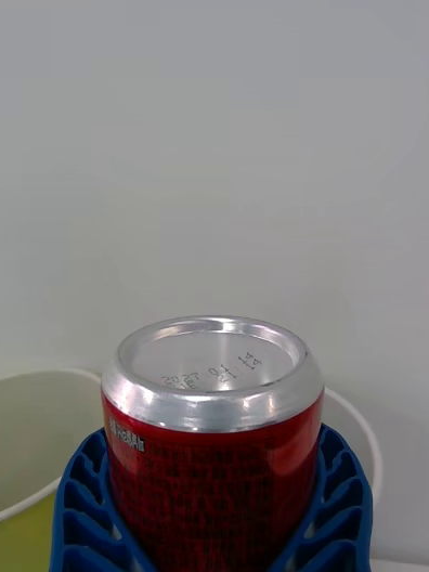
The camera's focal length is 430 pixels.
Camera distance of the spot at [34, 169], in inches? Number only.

15.1

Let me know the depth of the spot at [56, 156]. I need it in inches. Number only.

14.8

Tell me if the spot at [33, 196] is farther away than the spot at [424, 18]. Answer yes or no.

Yes.

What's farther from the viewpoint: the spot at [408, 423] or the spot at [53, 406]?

spot at [53, 406]

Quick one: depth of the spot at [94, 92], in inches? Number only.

13.8

